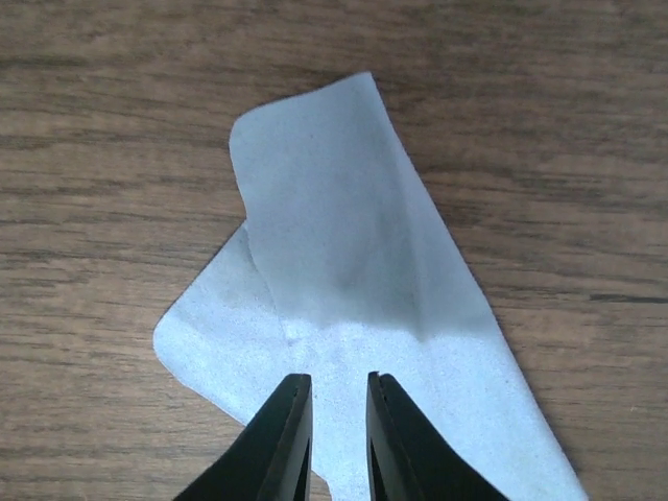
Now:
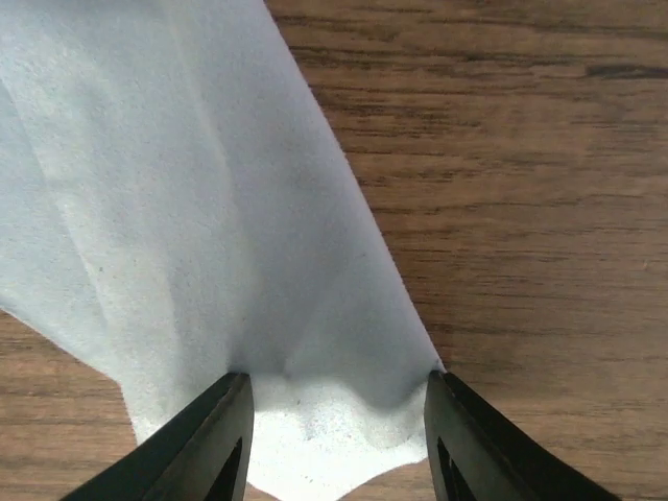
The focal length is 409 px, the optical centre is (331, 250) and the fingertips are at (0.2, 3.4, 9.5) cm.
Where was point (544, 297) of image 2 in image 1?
[563, 427]
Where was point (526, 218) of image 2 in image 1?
[551, 379]
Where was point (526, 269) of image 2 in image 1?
[551, 410]
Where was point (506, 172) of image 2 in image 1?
[539, 352]
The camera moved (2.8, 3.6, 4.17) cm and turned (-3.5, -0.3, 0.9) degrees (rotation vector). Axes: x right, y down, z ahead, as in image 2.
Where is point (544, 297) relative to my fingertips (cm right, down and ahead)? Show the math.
Match in image 1: (563, 427)
Lens distortion: small
Corrected for the turn = (563, 427) rotated by (3.5, 0.3, -0.9) degrees = (563, 395)
Disparity in y = 395 - 297 = 98 px
Pixels from centre = 395 - 250 = 145 px
Depth = (focal length * move down - pixels from centre * move ahead) / disparity = (409 * 3.6 - 145 * 4.17) / 98 = (1472.4 - 604.65) / 98 = 867.75 / 98 = 8.9 cm
Right of the camera = (x - centre x) * depth / focal length = (544 - 331) * 8.9 / 409 = 4.6 cm
Down from the camera = (y - centre y) * depth / focal length = (297 - 250) * 8.9 / 409 = 1.0 cm
Offset = (right, down, depth) - fingertips = (4.6, 1.0, 8.9) - (0.2, 3.4, 9.5) = (4.4, -2.4, -0.6) cm
Between the fingers? no
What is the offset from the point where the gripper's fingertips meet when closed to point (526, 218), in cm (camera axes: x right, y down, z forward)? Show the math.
Match in image 1: (551, 379)
Lens distortion: small
Corrected for the turn = (551, 379) rotated by (3.5, 0.3, -0.9) degrees = (552, 349)
Disparity in y = 349 - 218 = 131 px
Pixels from centre = 349 - 250 = 99 px
Depth = (focal length * move down - pixels from centre * move ahead) / disparity = (409 * 3.6 - 99 * 4.17) / 131 = (1472.4 - 412.83) / 131 = 1059.57 / 131 = 8.1 cm
Right of the camera = (x - centre x) * depth / focal length = (526 - 331) * 8.1 / 409 = 3.9 cm
Down from the camera = (y - centre y) * depth / focal length = (218 - 250) * 8.1 / 409 = -0.6 cm
Offset = (right, down, depth) - fingertips = (3.9, -0.6, 8.1) - (0.2, 3.4, 9.5) = (3.7, -4.0, -1.4) cm
Between the fingers? no
